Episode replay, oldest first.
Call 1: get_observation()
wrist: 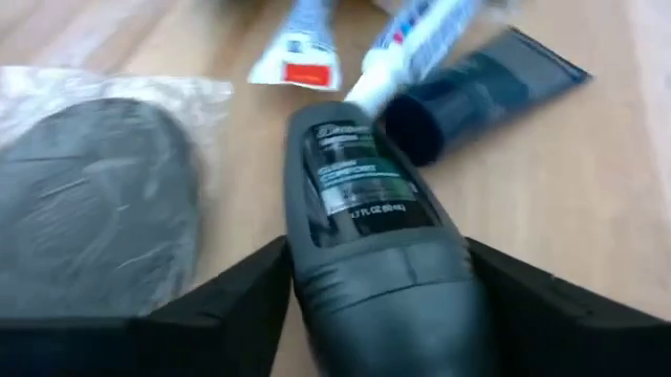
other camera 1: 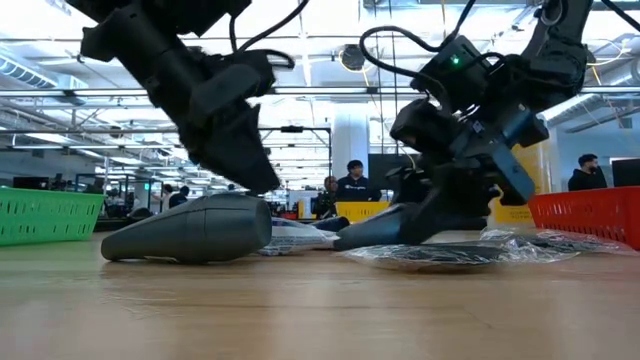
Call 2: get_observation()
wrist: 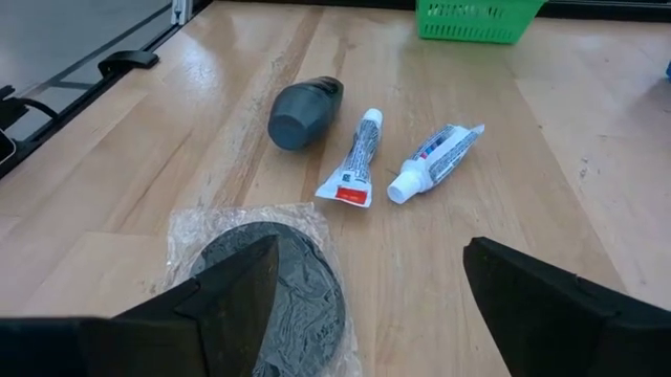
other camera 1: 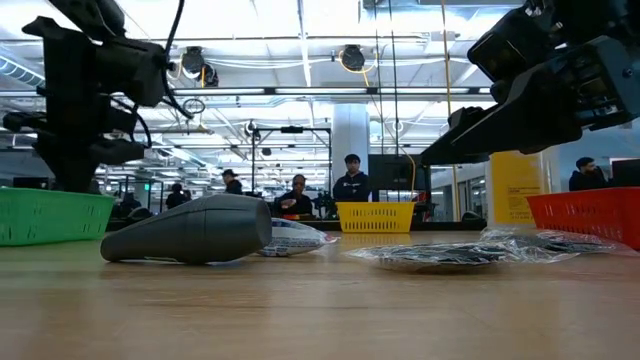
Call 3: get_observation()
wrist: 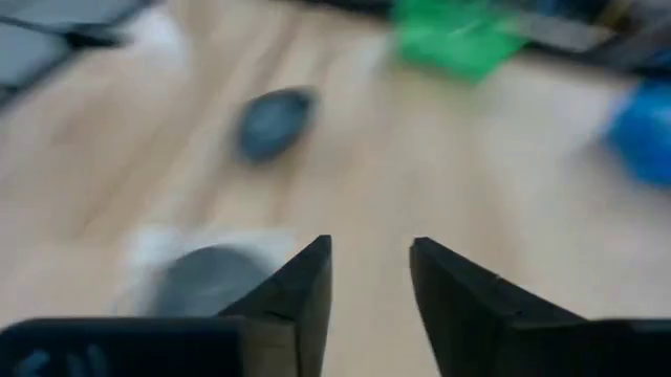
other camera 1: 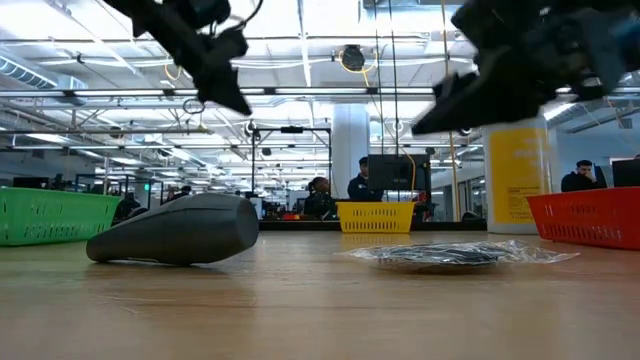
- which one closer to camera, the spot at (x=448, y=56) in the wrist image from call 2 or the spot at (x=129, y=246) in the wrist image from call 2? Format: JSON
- {"result": "spot at (x=129, y=246) in the wrist image from call 2"}
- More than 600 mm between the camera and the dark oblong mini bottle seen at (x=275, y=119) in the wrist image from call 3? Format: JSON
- {"result": false}
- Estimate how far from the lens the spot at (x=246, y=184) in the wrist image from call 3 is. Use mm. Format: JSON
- {"result_mm": 255}
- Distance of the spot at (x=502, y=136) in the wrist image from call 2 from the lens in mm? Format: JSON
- {"result_mm": 289}
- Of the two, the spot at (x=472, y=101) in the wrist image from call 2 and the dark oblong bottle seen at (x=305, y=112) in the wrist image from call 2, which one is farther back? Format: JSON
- {"result": "spot at (x=472, y=101) in the wrist image from call 2"}
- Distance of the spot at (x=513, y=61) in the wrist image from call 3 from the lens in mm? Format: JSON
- {"result_mm": 508}
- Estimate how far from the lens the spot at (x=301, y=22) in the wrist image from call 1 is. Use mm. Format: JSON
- {"result_mm": 141}
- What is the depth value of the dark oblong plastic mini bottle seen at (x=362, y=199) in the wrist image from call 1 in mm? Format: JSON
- {"result_mm": 87}
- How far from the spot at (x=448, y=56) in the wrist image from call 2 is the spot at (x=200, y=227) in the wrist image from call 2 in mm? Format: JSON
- {"result_mm": 339}
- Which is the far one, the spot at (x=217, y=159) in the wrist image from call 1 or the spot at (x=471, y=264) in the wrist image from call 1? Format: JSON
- {"result": "spot at (x=217, y=159) in the wrist image from call 1"}
